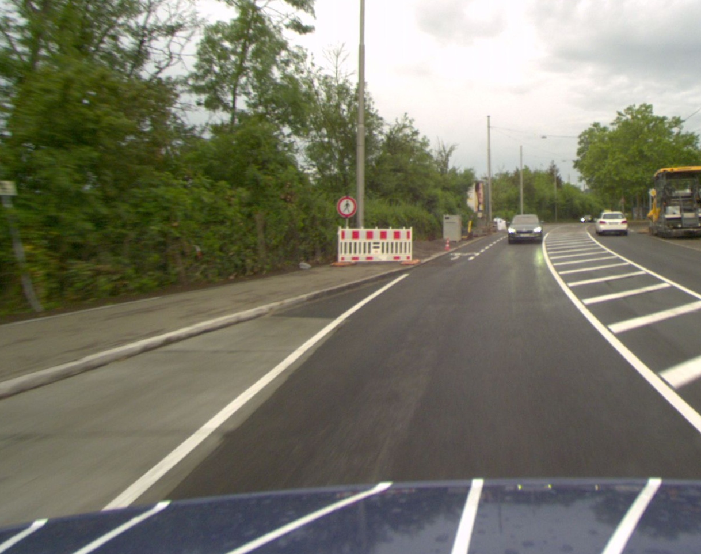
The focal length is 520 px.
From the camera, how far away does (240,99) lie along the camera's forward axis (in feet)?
58.5

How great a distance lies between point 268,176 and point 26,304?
6485 mm

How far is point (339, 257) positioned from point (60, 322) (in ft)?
28.8

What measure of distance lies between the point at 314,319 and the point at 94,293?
11.3 ft

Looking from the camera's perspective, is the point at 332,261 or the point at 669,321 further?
the point at 332,261

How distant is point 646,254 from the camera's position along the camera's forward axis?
711 inches

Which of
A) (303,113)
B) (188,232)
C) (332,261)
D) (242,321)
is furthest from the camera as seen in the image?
(303,113)

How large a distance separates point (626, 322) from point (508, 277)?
20.0 feet

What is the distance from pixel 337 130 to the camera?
23877 millimetres

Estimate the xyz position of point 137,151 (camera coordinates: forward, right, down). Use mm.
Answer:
(11143, -3868, -2464)

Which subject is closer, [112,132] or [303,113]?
[112,132]

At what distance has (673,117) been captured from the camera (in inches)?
1994

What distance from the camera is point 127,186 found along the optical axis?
35.4 ft

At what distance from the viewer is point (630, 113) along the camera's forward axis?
169 ft

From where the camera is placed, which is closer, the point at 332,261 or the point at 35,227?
the point at 35,227

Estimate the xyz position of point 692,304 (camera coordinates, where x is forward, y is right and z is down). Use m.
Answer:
(8.49, 6.22, 0.57)

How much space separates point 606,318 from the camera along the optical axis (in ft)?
26.1

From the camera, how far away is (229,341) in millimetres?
7960

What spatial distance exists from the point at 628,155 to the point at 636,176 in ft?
13.9

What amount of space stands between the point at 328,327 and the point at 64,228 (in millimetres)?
4234

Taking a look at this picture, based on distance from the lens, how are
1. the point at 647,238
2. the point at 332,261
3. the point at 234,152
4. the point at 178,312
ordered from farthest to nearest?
the point at 647,238 → the point at 332,261 → the point at 234,152 → the point at 178,312

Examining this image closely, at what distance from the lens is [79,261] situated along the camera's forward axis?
31.9 feet

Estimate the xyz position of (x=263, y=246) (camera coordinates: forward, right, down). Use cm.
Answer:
(1316, -186, -77)
